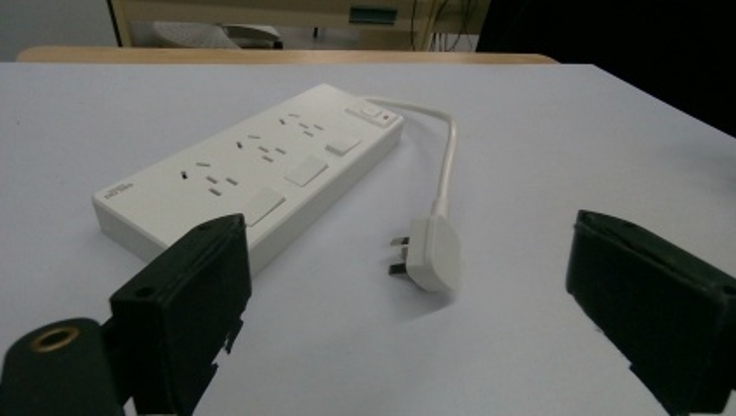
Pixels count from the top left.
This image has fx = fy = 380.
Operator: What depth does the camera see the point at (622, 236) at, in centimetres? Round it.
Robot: The camera is 8 cm from the point at (622, 236).
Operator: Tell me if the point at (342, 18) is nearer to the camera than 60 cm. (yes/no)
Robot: no
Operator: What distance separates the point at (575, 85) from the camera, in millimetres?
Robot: Approximately 555 mm.
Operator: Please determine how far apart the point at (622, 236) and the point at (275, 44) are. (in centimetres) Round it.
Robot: Straight line: 226 cm.
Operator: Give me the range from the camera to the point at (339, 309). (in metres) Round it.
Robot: 0.20 m from the camera.
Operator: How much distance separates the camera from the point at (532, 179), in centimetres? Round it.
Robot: The point at (532, 179) sits about 33 cm away.
